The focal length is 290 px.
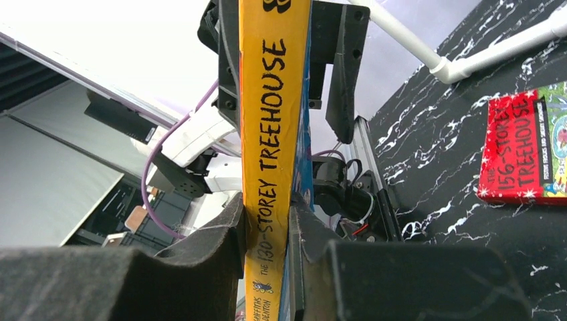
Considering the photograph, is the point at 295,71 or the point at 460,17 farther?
the point at 460,17

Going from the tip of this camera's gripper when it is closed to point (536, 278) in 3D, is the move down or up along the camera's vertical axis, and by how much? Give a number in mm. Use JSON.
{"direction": "down", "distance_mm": 92}

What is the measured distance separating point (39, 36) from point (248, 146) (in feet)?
2.903

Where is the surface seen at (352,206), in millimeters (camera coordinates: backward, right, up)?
(-520, 123, -78)

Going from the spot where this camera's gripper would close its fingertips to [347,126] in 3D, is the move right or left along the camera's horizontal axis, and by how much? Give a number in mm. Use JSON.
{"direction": "right", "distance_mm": 55}

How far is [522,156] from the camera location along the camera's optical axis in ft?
1.050

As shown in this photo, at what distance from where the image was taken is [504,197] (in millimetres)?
322

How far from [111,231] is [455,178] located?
3.119 metres

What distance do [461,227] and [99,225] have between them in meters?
3.171

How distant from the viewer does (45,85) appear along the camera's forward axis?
3.080 m

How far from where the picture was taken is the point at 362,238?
1.722 feet

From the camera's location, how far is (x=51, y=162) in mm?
2788

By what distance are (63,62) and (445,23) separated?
899 millimetres

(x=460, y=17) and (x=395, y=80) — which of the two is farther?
(x=395, y=80)

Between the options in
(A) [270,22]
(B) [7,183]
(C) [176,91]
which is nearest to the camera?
(A) [270,22]

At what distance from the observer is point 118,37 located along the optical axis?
69.3cm

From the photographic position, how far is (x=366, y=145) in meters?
0.696

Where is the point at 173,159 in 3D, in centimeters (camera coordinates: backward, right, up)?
(-51.9, -19.8, 0.7)

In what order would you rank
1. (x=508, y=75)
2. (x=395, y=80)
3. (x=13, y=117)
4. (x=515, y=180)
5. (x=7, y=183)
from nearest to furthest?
(x=515, y=180) < (x=508, y=75) < (x=395, y=80) < (x=7, y=183) < (x=13, y=117)

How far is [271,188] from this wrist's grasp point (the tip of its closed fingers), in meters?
0.036

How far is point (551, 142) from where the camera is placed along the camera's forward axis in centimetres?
30.0

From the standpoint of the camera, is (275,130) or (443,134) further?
(443,134)

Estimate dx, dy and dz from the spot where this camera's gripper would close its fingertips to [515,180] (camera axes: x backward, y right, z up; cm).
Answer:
(-16.6, 26.3, -0.1)

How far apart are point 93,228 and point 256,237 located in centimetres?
321.7

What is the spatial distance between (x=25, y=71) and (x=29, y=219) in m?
1.435

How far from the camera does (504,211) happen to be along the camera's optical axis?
1.087 feet

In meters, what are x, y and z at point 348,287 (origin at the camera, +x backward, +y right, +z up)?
(-0.037, 0.008, -0.016)
